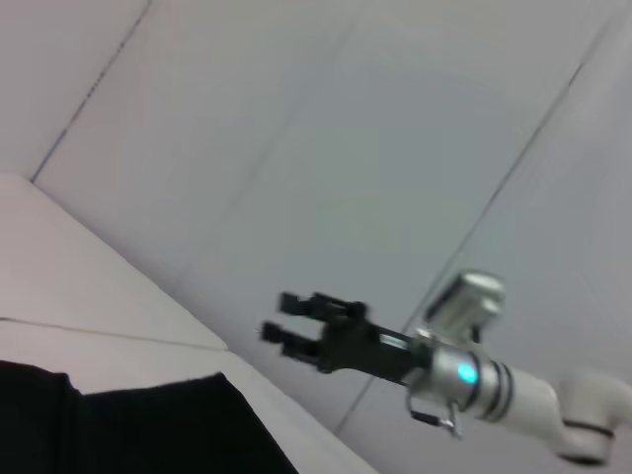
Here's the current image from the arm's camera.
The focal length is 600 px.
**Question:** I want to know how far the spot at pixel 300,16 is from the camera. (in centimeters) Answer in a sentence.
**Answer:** The z-distance from the camera to the spot at pixel 300,16 is 109.8 centimeters.

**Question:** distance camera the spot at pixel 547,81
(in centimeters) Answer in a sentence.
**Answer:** From where the picture was taken, the spot at pixel 547,81 is about 95.6 centimeters away.

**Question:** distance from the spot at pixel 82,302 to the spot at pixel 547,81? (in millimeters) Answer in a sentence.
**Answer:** Going straight from the spot at pixel 82,302 to the spot at pixel 547,81 covers 760 millimeters.

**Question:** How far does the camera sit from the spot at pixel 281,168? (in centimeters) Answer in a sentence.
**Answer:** In camera coordinates, the spot at pixel 281,168 has a depth of 107.6 centimeters.

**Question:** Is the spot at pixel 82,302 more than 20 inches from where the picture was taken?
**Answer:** yes

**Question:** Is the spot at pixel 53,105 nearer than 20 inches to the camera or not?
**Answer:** no

